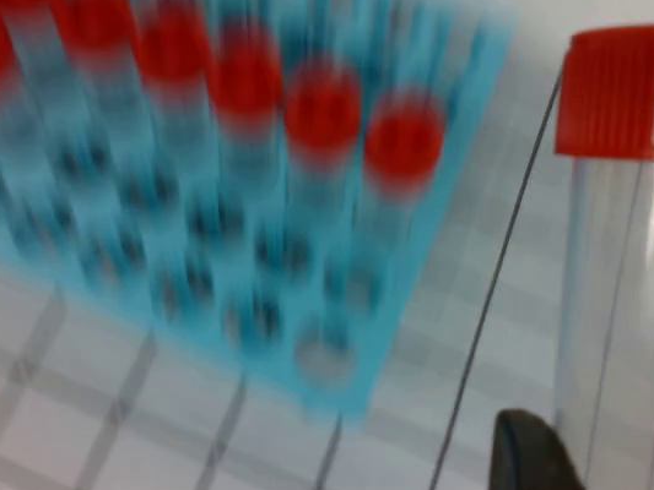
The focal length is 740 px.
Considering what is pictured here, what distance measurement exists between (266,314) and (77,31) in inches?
6.50

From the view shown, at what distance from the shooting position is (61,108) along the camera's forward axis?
384 millimetres

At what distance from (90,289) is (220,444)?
98 mm

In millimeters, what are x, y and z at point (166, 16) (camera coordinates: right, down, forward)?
(-76, -109, 354)

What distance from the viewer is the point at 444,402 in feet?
1.241

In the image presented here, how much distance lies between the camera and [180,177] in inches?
14.65

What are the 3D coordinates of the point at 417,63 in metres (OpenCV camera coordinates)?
(0.052, -0.104, 0.426)

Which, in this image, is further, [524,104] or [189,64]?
[524,104]

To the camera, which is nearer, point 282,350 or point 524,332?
point 282,350

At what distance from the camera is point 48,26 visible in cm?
37.4

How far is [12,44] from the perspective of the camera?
1.217ft

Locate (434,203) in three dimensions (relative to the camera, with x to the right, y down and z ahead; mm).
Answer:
(55, -21, 377)

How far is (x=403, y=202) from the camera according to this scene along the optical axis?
359 millimetres

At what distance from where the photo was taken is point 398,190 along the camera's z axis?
34.4cm

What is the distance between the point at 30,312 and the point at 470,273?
0.233 metres

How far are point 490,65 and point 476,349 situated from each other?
0.546 ft

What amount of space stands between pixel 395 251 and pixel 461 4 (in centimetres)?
17.6

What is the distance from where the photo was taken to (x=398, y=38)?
43.2 cm

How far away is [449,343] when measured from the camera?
15.41 inches

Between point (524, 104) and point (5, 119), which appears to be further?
point (524, 104)

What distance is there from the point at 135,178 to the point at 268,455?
0.152m
